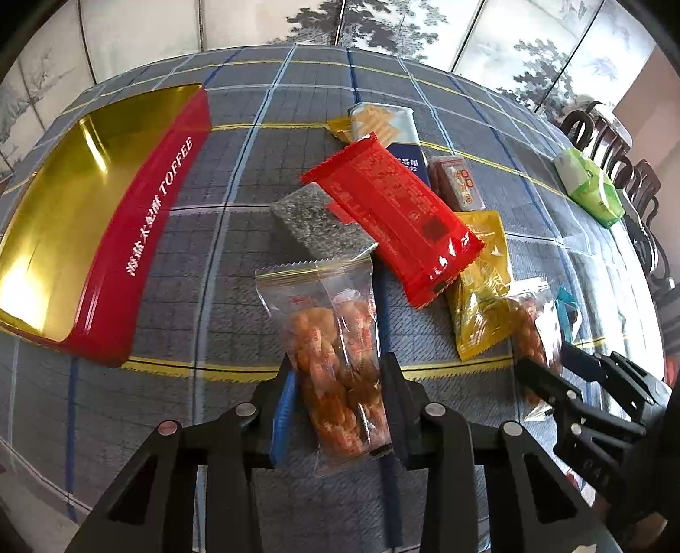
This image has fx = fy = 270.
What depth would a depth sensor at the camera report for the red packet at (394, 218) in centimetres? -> That's 15.1 centimetres.
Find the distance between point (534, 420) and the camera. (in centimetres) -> I'd estimate 13.4 centimetres.
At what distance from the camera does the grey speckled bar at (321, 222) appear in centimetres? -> Roughly 14.4 centimetres.
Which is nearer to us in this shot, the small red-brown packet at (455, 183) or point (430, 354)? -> Closer: point (430, 354)
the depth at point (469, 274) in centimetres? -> It's 15.1 centimetres away.
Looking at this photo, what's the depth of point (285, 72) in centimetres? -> 29.2 centimetres.
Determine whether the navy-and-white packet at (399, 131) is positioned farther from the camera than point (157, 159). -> Yes
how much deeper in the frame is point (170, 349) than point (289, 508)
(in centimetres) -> My estimate is 3.0 centimetres.
